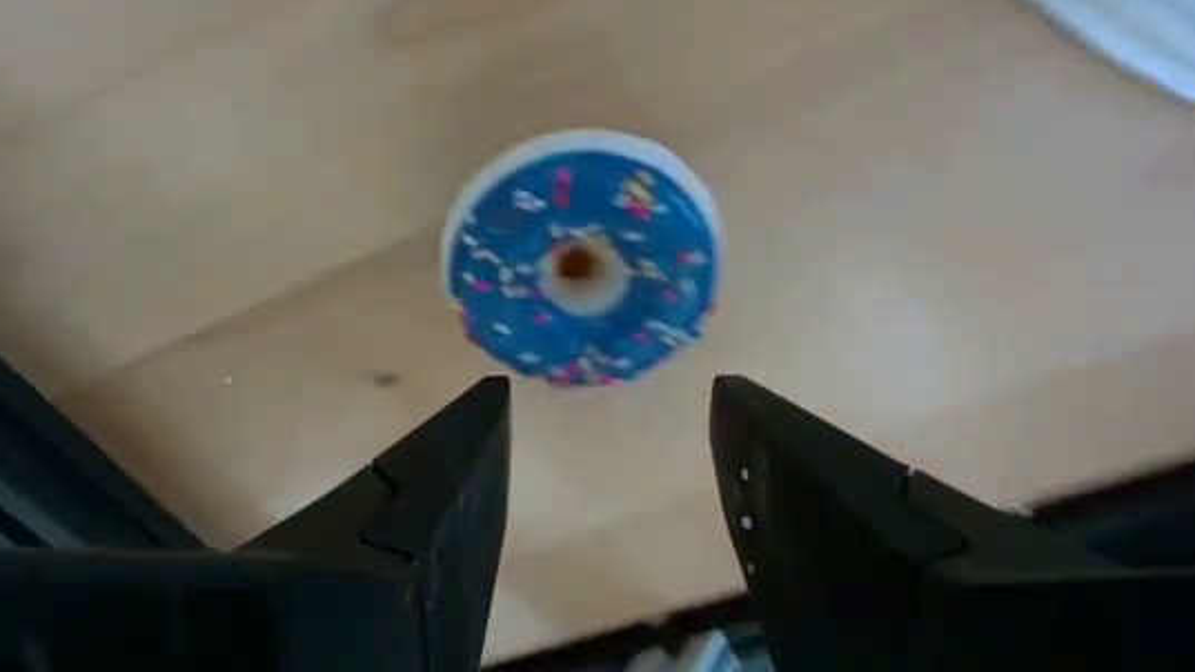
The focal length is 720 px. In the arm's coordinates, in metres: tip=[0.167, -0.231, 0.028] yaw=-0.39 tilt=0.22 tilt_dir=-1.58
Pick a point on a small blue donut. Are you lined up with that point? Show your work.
Small blue donut: at (584, 219)
Spot straight below the gripper: (565, 307)
Offset right in the picture ≈ 0.002 m
Offset up in the picture ≈ 0.018 m
Picture right, in the arm's axes = (cos(yaw), sin(yaw)) = (cos(-0.39), sin(-0.39)) = (0.925, -0.380)
Picture up, in the arm's axes = (-sin(yaw), cos(yaw)) = (0.380, 0.925)
Move = offset right · picture right + offset up · picture up = 0.002 · (0.925, -0.380) + 0.018 · (0.380, 0.925) = (0.009, 0.016) m
Target = tip + move = (0.167, -0.231) + (0.009, 0.016) = (0.176, -0.215) m
Length of the move = √(0.009² + 0.016²) = 0.018 m
Lined up (within 0.02 m)? 0.018 < 0.02, so yes
